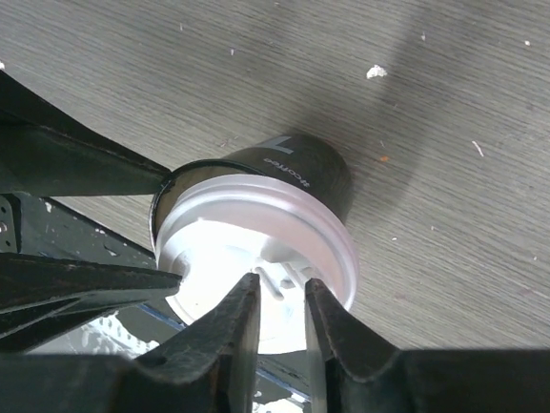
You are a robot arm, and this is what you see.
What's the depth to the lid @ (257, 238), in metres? 0.143 m.
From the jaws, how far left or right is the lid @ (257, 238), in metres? Left: 0.008 m.
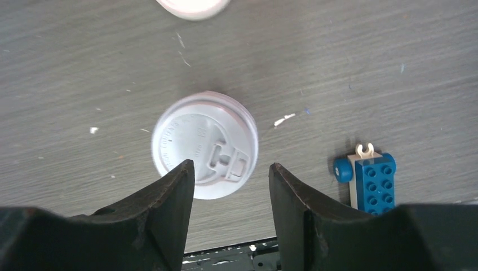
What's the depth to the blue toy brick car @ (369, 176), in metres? 0.251 m.
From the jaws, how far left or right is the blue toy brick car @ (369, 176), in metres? Right: 0.141 m.
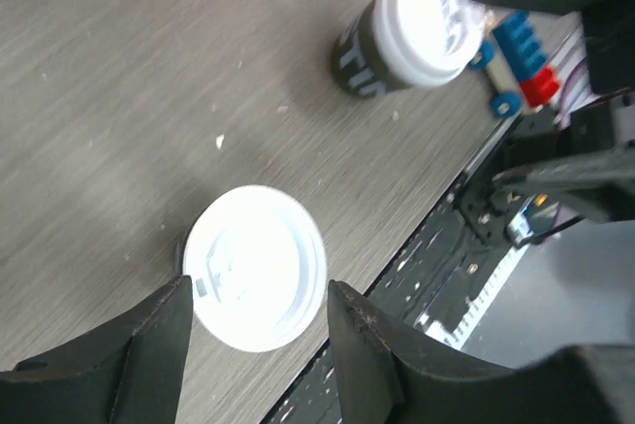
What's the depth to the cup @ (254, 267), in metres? 0.235 m.
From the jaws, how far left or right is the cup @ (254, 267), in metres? Left: 0.004 m.
